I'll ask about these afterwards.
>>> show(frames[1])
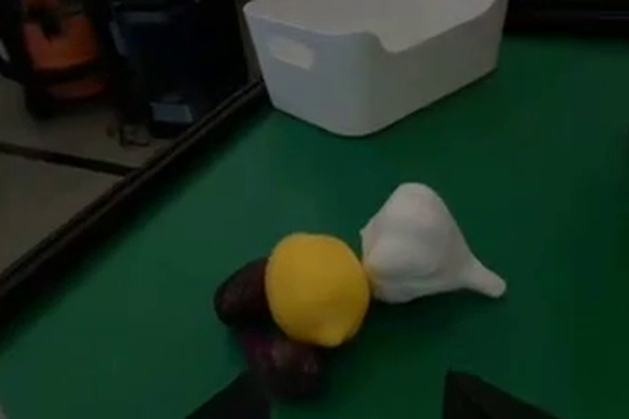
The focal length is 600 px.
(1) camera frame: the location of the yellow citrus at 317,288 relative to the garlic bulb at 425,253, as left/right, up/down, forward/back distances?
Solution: Left 51 millimeters, down 17 millimeters, back 11 millimeters
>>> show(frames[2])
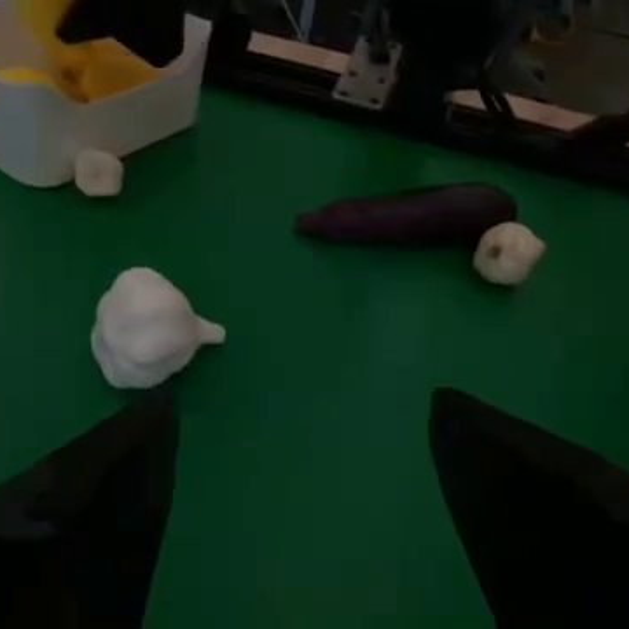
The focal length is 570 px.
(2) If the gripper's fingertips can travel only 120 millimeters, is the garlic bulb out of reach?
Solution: Yep
